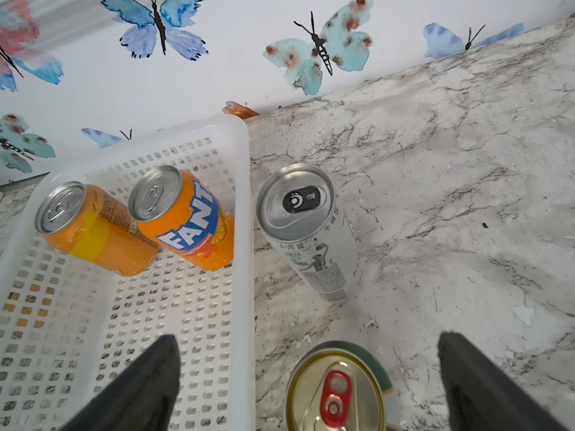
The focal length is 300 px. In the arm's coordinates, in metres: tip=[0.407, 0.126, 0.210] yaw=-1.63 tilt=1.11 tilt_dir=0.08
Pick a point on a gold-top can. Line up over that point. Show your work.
Gold-top can: at (334, 400)
Where the gripper would land: (346, 381)
Offset right in the picture ≈ -0.007 m
Offset up in the picture ≈ -0.008 m
Picture right, in the arm's axes = (cos(yaw), sin(yaw)) = (cos(-1.63), sin(-1.63)) = (-0.059, -0.998)
Picture up, in the arm's axes = (-sin(yaw), cos(yaw)) = (0.998, -0.059)
Move = offset right · picture right + offset up · picture up = -0.007 · (-0.059, -0.998) + (-0.008) · (0.998, -0.059) = (-0.008, 0.007) m
New position = tip + move = (0.407, 0.126) + (-0.008, 0.007) = (0.399, 0.133) m
Distance to move = √((-0.008)² + 0.007²) = 0.011 m
Lined up before moving (within 0.02 m)? 0.011 < 0.02, so yes
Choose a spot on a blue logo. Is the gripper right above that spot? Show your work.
Blue logo: at (189, 227)
Where the gripper would land: (346, 381)
Offset right in the picture ≈ -0.133 m
Offset up in the picture ≈ 0.110 m
Picture right, in the arm's axes = (cos(yaw), sin(yaw)) = (cos(-1.63), sin(-1.63)) = (-0.059, -0.998)
Picture up, in the arm's axes = (-sin(yaw), cos(yaw)) = (0.998, -0.059)
Move = offset right · picture right + offset up · picture up = -0.133 · (-0.059, -0.998) + 0.110 · (0.998, -0.059) = (0.118, 0.126) m
New position = tip + move = (0.407, 0.126) + (0.118, 0.126) = (0.525, 0.252) m
Distance to move = √(0.118² + 0.126²) = 0.173 m
Lined up (within 0.02 m)? 0.173 ≥ 0.02, so no
